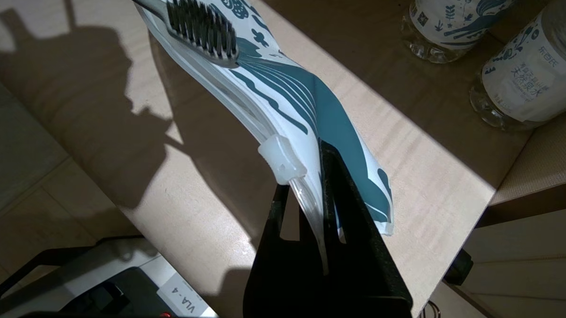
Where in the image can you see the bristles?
(202, 24)

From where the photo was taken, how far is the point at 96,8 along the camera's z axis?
271 millimetres

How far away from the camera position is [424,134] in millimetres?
255

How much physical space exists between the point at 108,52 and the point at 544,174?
1.119 feet

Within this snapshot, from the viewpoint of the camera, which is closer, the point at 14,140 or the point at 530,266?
the point at 530,266

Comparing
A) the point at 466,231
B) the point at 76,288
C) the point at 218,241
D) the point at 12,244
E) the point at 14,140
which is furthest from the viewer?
the point at 14,140

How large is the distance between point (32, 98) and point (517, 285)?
0.99m

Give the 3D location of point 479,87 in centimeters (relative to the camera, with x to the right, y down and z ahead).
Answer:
(16.7, -6.1, 25.7)

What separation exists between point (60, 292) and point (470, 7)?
0.82 m

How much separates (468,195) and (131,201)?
252mm

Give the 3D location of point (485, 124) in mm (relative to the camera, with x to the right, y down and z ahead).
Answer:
(177, -30, 265)

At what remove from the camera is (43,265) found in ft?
2.25

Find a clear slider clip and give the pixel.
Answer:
(282, 159)

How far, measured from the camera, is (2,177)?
969 millimetres

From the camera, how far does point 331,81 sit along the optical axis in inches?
10.36

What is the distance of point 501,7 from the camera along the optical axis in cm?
22.0

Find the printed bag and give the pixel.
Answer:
(284, 92)

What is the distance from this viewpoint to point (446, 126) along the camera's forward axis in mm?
260

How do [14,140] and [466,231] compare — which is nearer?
[466,231]

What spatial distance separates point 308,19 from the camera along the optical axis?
0.946 ft
